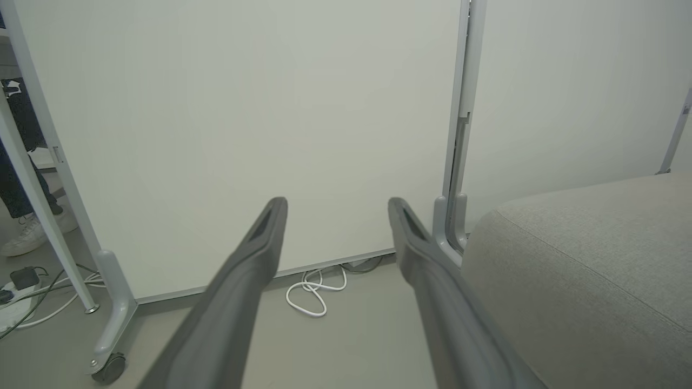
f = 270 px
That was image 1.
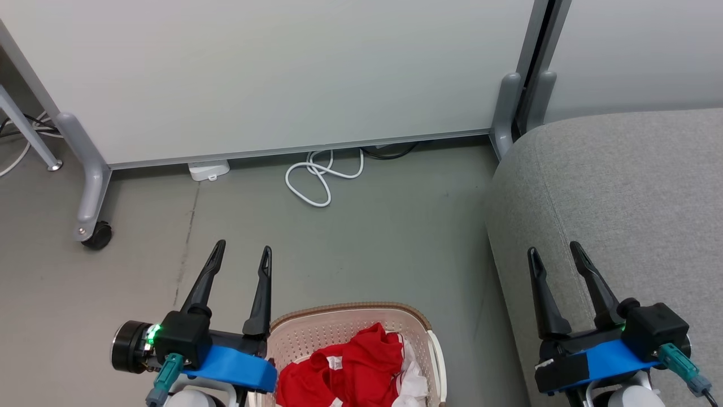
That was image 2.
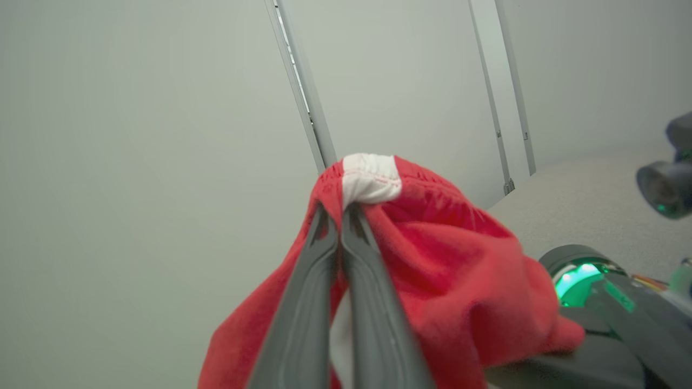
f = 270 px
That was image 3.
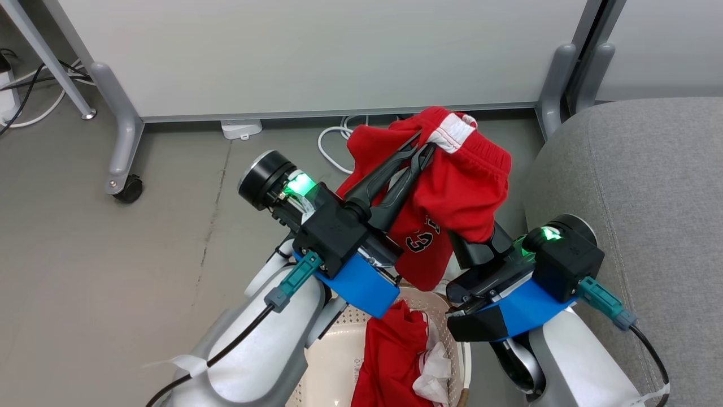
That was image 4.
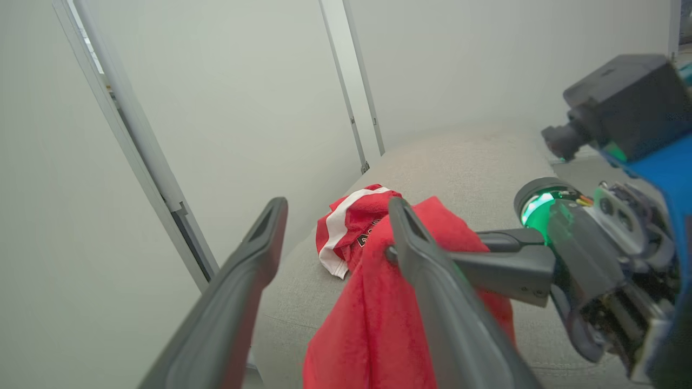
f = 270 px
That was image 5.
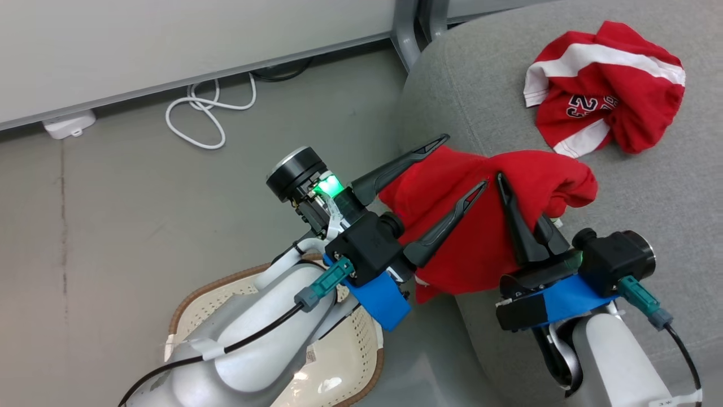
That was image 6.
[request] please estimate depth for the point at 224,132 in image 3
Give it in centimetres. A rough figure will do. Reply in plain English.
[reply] Maybe 61 cm.
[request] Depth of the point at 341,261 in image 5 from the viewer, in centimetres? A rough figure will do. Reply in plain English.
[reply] I'd say 43 cm.
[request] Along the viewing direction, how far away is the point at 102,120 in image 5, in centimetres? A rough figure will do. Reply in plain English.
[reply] Its depth is about 49 cm.
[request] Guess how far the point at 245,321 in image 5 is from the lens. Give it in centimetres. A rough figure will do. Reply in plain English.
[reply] That's 7 cm.
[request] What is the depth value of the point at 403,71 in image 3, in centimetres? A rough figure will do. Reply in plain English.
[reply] About 97 cm from the camera.
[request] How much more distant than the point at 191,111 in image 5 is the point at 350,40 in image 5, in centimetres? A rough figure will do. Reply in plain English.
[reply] Around 61 cm, I think.
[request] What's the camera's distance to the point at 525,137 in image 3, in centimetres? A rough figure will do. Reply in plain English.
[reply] The camera is 131 cm from the point at 525,137 in image 3.
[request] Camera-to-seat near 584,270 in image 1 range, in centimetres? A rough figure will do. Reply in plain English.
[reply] Maybe 38 cm.
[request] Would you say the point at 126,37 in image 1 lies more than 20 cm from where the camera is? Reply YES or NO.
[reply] YES
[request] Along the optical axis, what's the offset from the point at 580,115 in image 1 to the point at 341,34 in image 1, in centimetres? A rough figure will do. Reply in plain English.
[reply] Just about -27 cm.
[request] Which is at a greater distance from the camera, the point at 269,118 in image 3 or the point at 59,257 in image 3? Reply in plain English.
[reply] I think the point at 269,118 in image 3.
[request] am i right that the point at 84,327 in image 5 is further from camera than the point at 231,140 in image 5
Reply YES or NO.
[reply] NO
